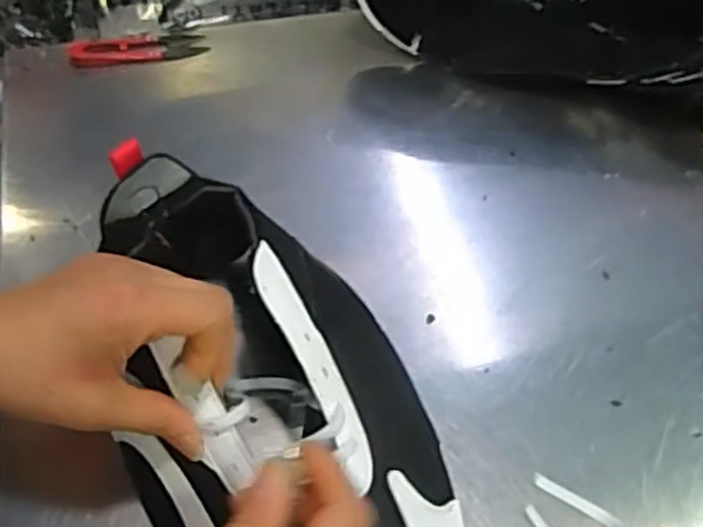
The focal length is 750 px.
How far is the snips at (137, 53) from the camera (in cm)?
57.4
